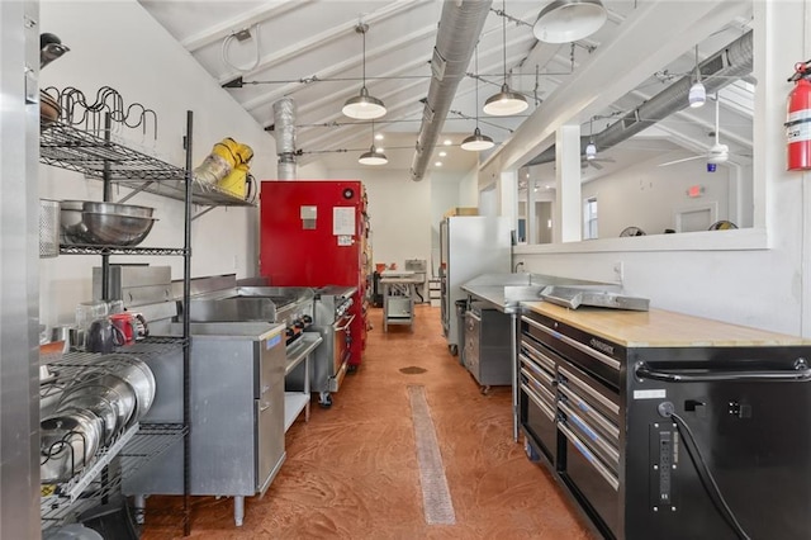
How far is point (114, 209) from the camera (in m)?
1.434
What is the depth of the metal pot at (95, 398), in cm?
157.2
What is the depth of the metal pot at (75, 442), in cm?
129.7
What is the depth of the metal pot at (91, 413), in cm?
147.4
